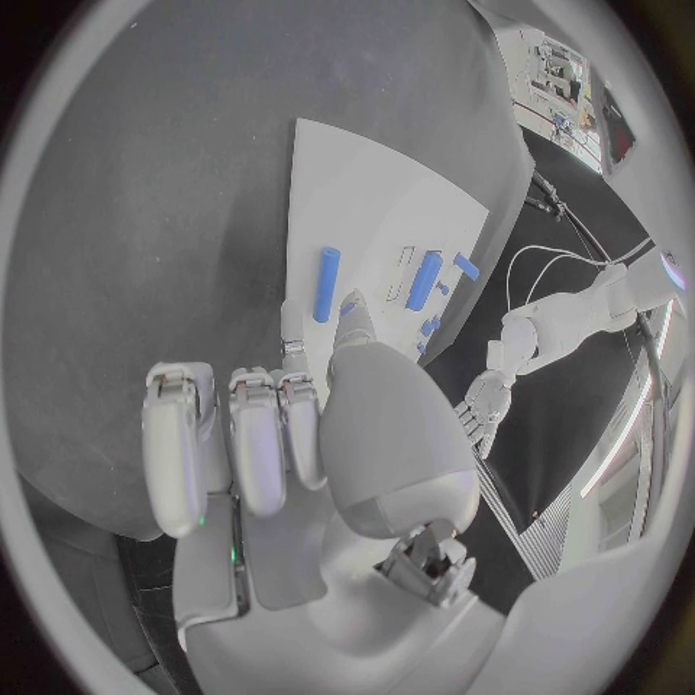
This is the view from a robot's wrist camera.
Depth-wise, which is further back, pixel x=469, y=333 or pixel x=213, y=310?

pixel x=469, y=333

camera distance: pixel x=329, y=187 less than pixel x=378, y=270?

yes

Which is nearer in depth, pixel x=420, y=258 or pixel x=209, y=300?

pixel x=209, y=300

